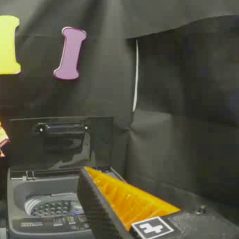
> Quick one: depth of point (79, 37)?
Its depth is about 104.4 cm.
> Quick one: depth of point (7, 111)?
Its depth is about 95.0 cm.
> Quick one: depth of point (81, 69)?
Its depth is about 109.6 cm.
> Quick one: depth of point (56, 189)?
Its depth is about 69.4 cm.
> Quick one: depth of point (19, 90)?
Its depth is about 95.7 cm.
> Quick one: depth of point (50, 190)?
Its depth is about 68.3 cm.
